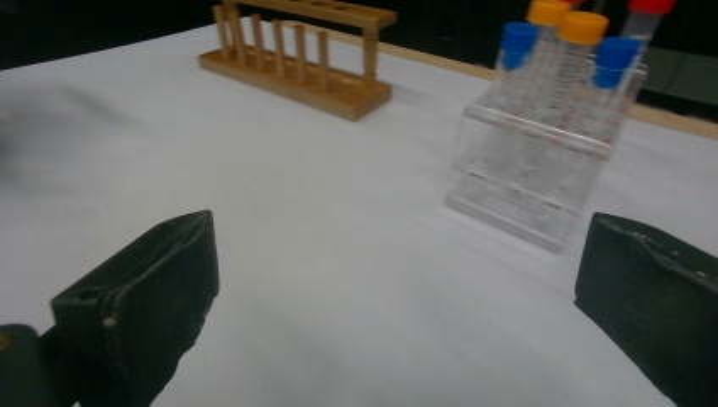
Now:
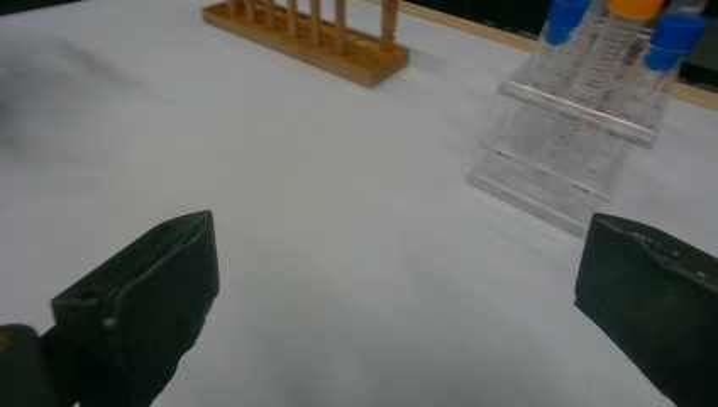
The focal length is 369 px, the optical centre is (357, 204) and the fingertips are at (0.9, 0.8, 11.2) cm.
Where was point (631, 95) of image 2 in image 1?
[589, 114]
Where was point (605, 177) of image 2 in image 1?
[575, 193]
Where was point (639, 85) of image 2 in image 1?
[595, 105]
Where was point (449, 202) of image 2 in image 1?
[427, 224]
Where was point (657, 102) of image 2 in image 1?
[615, 120]
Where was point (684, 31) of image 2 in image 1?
[622, 51]
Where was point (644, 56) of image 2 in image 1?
[593, 77]
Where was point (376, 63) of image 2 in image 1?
[359, 98]
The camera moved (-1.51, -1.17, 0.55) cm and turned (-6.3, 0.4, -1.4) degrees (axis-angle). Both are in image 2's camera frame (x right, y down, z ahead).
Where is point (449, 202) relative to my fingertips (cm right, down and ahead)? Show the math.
Match in image 1: (427, 224)
Lens distortion: small
With the camera's turn undone = (427, 224) rotated by (6.3, -0.4, 1.4) degrees = (424, 185)
Shift in x = 424 - 449 = -25 px
Pixels from centre = 424 - 357 = 67 px
Depth = (focal length × move right - pixels from centre × move ahead) / shift = (369 × (-1.51) - 67 × 0.55) / (-25) = (-557.19 - 36.85) / (-25) = -594.04 / (-25) = 23.8 cm
Right of the camera = (x - centre x) × depth / focal length = (449 - 357) × 23.8 / 369 = 5.9 cm
Down from the camera = (y - centre y) × depth / focal length = (202 - 204) × 23.8 / 369 = -0.1 cm
From the fingertips = (right, down, depth) - fingertips = (5.9, -0.1, 23.8) - (0.9, 0.8, 11.2) = (5.0, -0.9, 12.6) cm
Is that point where the fingertips would close? no
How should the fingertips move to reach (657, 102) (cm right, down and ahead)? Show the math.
Match in image 1: (615, 120)
Lens distortion: small
With the camera's turn undone = (615, 120) rotated by (6.3, -0.4, 1.4) degrees = (622, 83)
Shift in x = 622 - 657 = -35 px
Pixels from centre = 622 - 357 = 265 px
Depth = (focal length × move right - pixels from centre × move ahead) / shift = (369 × (-1.51) - 265 × 0.55) / (-35) = (-557.19 - 145.75) / (-35) = -702.94 / (-35) = 20.1 cm
Right of the camera ≈ 16.6 cm
Down from the camera ≈ -5.6 cm
From the fingertips = (right, down, depth) - fingertips = (16.6, -5.6, 20.1) - (0.9, 0.8, 11.2) = (15.7, -6.4, 8.9) cm
Is that point where the fingertips would close? no
